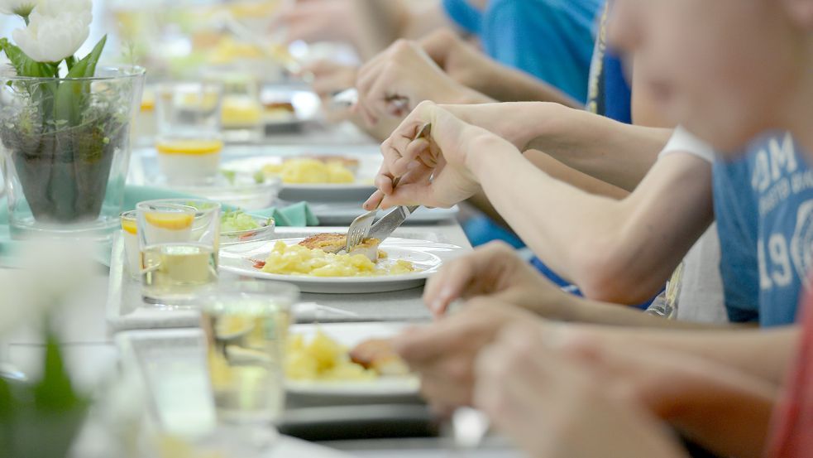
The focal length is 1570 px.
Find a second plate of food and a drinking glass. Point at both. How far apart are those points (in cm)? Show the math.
Second plate of food: at (339, 267), depth ≈ 153.4 cm
Drinking glass: at (248, 348), depth ≈ 122.2 cm
Offset in the image plane ≈ 7.9 cm
Depth offset = 153.4 - 122.2 = 31.2 cm
Straight-line distance = sqrt(offset in the image plane^2 + depth offset^2) = sqrt(7.9^2 + 31.2^2) = 32.2 cm
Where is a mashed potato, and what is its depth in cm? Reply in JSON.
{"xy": [327, 262], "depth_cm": 155.3}
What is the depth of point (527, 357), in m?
1.036
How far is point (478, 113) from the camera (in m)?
1.684
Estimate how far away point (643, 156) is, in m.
1.709
